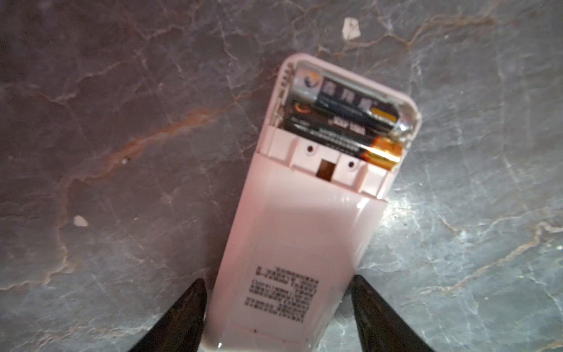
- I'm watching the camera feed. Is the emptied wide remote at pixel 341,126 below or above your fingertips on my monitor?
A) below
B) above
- B) above
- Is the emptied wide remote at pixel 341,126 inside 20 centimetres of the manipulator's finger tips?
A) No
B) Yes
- B) Yes
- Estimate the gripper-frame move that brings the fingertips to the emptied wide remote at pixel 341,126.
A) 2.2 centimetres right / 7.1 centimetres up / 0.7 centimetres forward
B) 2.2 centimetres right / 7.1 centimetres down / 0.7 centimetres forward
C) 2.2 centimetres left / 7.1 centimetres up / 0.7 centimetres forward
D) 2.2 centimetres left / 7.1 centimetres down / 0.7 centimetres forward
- A) 2.2 centimetres right / 7.1 centimetres up / 0.7 centimetres forward
